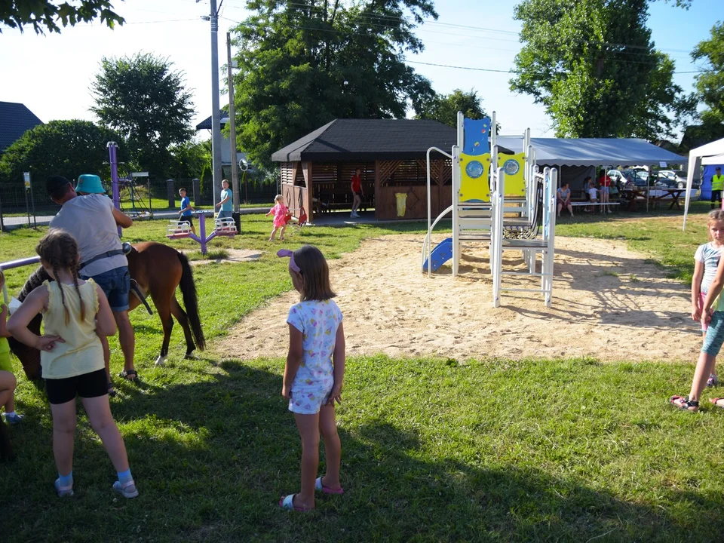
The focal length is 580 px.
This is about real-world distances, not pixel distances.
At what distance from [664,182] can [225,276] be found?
31.5 meters

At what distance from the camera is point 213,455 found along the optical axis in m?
3.91

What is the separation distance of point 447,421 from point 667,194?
25.0m

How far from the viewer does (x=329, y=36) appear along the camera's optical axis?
3291 cm

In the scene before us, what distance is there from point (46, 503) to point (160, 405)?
1.39 meters

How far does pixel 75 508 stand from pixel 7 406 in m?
1.51

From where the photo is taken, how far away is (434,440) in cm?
406

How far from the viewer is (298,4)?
111ft

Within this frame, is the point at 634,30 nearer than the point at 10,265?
No

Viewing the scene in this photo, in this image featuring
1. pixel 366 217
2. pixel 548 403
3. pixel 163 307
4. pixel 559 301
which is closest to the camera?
pixel 548 403

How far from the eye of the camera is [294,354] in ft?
9.88

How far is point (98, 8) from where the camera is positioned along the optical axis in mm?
5850

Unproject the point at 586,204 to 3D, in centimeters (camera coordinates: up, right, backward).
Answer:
(250, 830, -2143)

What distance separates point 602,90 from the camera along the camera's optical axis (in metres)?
33.3

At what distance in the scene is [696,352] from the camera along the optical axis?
587 cm

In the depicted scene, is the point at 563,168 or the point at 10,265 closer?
the point at 10,265

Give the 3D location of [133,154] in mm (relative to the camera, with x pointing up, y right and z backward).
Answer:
(7293, -14177, -36477)

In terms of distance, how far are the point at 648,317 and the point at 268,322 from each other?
4.75 metres

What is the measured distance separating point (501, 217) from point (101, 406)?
234 inches

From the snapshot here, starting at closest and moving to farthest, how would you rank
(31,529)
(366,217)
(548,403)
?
(31,529), (548,403), (366,217)

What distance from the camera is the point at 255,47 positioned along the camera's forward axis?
33.8m

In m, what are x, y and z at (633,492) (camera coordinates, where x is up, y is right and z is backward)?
(-1.28, 1.58, -3.36)

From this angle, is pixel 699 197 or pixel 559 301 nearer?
pixel 559 301
